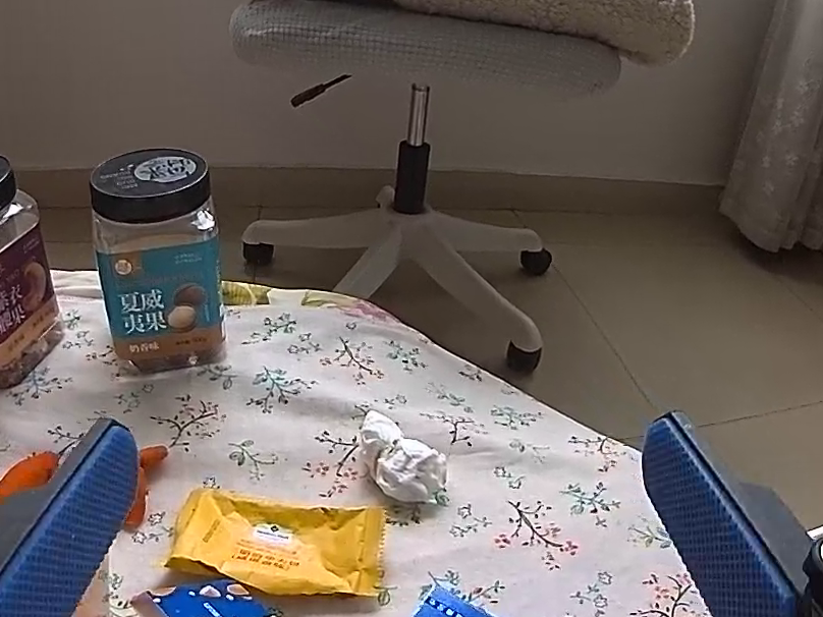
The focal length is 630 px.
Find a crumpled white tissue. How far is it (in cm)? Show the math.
Position in the image: (400, 457)
Edge pixels: (358, 438), (441, 493)
Apparent span = sqrt((441 - 358)^2 + (493 - 438)^2) = 100 px
Actual span: about 6.6 cm
Depth = focal length * actual span / apparent span = 630 * 6.6 / 100 = 41.6 cm
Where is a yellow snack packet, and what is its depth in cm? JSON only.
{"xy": [276, 540], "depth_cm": 34.7}
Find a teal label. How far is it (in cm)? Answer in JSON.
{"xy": [158, 259], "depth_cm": 43.1}
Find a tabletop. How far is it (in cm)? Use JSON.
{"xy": [505, 473], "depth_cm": 42.0}
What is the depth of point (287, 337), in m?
0.532
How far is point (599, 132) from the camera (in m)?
1.448
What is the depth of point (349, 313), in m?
0.581
